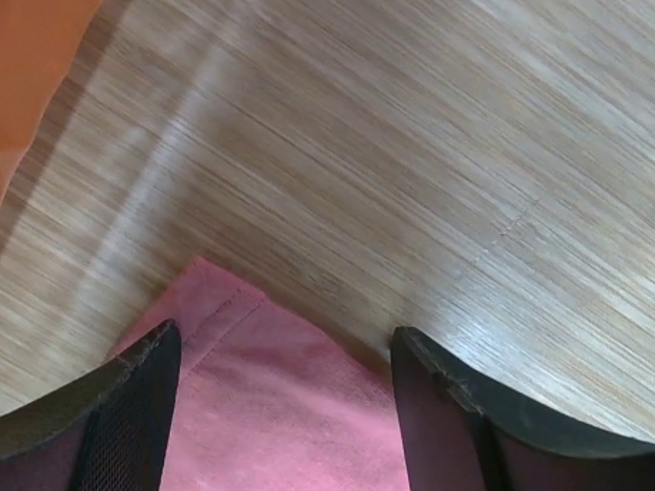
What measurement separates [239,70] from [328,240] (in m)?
0.05

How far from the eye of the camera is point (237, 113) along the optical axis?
13.8 cm

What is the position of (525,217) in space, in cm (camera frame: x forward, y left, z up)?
(14.5, -5.0, 0.7)

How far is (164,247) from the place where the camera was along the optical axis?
14.7 cm

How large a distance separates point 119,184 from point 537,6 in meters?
0.11

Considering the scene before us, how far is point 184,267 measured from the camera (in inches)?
5.83

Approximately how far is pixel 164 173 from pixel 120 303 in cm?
3.9

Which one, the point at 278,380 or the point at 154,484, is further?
the point at 278,380

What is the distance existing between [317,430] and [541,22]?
12.0 centimetres

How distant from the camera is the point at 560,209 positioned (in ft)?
0.47

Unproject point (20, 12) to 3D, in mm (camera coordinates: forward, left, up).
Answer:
(91, 51, 39)

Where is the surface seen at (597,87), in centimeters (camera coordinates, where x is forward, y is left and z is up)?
(13.7, -6.4, 3.7)

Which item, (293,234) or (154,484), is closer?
(154,484)

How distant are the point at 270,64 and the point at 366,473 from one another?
11.6 centimetres

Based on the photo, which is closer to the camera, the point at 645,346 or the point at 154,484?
the point at 154,484

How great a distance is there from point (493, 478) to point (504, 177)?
0.08m

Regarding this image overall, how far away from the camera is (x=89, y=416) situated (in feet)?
0.27

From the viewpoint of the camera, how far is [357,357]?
155mm

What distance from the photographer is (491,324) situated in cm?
15.2

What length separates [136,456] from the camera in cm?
10.4

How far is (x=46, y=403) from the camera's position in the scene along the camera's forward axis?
89 mm
